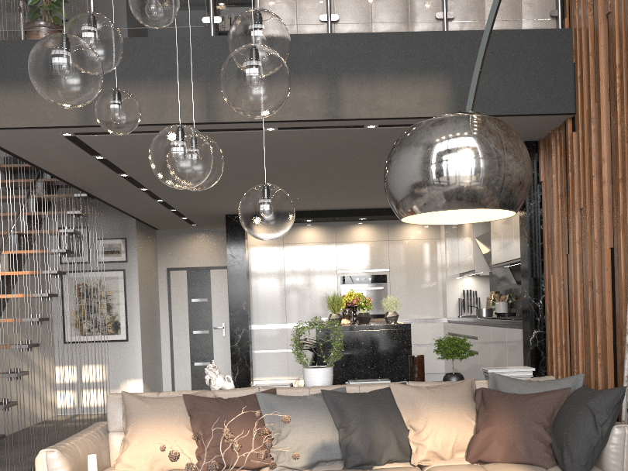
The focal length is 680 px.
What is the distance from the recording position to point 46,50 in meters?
2.30

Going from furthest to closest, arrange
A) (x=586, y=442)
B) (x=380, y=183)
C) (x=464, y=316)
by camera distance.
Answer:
(x=464, y=316) → (x=380, y=183) → (x=586, y=442)

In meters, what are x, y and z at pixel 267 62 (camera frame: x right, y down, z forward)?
(-0.15, -0.55, 2.29)

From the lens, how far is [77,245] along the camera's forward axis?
31.0 ft

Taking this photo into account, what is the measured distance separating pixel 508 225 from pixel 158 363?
5847mm

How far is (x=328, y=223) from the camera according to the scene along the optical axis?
9.62 metres

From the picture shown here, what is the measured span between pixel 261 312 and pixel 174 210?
1845 mm

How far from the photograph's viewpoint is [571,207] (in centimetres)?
498

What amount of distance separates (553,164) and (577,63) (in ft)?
2.63

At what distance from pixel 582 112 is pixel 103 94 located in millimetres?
3303

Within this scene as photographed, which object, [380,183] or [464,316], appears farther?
[464,316]

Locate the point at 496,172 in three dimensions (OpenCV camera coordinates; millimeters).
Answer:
(363, -124, 1365)

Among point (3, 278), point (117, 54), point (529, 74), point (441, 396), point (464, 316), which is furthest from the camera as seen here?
point (464, 316)

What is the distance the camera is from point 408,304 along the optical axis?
949cm

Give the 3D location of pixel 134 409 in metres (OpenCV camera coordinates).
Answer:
(-1.09, 1.05, 4.06)

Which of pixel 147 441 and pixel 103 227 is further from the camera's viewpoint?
pixel 103 227

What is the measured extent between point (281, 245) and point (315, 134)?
4.39 m

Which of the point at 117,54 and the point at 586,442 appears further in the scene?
the point at 586,442

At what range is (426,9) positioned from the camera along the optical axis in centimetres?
510

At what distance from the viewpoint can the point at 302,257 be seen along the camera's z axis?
9.57m

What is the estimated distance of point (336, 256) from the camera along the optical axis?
31.4 ft

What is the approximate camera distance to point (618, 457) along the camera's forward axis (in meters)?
3.48

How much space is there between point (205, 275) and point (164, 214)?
68.8 inches
